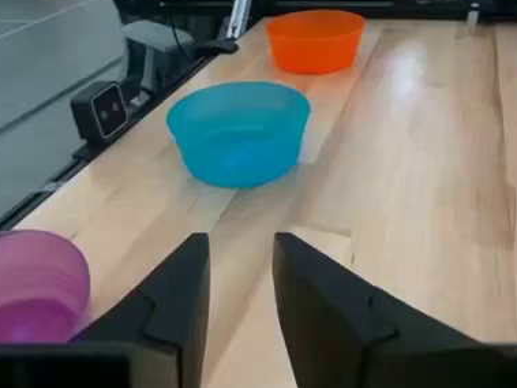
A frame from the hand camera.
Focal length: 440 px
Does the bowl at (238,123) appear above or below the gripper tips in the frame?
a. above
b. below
a
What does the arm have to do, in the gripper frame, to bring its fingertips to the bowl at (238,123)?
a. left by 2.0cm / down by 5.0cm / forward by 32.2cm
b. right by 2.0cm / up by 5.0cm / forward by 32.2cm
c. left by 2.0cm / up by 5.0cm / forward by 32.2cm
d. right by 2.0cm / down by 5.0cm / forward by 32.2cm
d
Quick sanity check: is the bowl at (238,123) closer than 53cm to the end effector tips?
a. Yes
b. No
a
